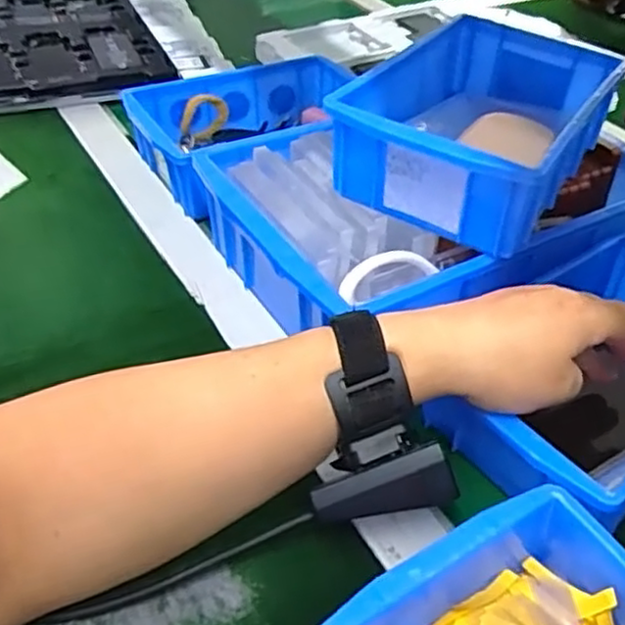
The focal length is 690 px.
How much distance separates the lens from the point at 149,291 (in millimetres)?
501

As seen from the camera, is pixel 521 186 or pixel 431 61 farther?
pixel 431 61

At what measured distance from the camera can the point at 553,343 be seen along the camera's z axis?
12.30 inches

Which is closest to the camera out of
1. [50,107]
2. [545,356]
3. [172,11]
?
[545,356]

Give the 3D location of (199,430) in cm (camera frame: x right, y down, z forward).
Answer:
(-4.6, 4.9, 29.5)

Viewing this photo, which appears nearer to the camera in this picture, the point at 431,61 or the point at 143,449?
the point at 143,449

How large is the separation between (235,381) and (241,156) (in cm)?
23.5

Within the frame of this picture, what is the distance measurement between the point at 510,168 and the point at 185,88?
1.230ft

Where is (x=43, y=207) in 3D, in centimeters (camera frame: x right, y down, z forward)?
(-21.4, -8.5, 58.7)

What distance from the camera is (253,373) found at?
308 millimetres

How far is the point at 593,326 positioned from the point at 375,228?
151 millimetres

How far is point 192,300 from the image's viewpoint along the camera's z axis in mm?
491

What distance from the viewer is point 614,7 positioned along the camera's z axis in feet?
3.145

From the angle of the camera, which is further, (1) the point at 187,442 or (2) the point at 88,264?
(2) the point at 88,264

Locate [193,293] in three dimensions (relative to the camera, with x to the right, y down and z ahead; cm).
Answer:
(-8.1, -1.3, 49.9)

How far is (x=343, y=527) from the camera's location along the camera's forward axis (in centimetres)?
34.7

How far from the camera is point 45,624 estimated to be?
32.1cm

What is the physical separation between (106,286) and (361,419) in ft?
0.889

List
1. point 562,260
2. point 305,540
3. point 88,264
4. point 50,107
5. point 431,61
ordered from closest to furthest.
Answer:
1. point 305,540
2. point 562,260
3. point 431,61
4. point 88,264
5. point 50,107

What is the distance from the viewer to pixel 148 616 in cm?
32.5

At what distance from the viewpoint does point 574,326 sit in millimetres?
319

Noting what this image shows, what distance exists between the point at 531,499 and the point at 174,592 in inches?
6.72

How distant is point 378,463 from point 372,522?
0.120ft
